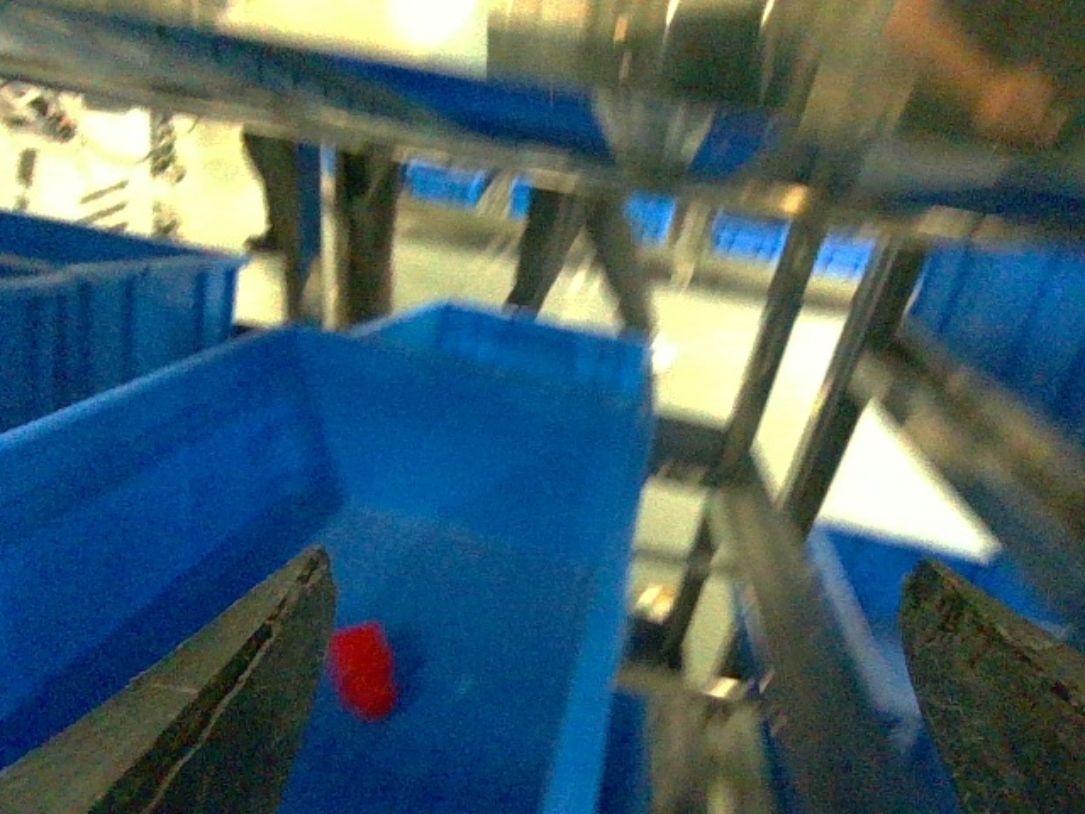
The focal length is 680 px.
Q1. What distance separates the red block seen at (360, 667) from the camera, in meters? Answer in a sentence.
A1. In camera coordinates, the red block seen at (360, 667) has a depth of 0.427 m.

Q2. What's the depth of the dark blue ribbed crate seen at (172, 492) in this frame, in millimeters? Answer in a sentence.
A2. Looking through the camera, the dark blue ribbed crate seen at (172, 492) is about 469 mm away.

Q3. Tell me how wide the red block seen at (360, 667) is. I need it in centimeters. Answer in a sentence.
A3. The breadth of the red block seen at (360, 667) is about 4.2 cm.

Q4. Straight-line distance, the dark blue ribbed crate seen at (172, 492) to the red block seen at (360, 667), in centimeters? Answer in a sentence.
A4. The 3D distance between the dark blue ribbed crate seen at (172, 492) and the red block seen at (360, 667) comes to 18.3 cm.

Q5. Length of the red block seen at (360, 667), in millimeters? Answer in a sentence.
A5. The overall length of the red block seen at (360, 667) works out to 59 mm.

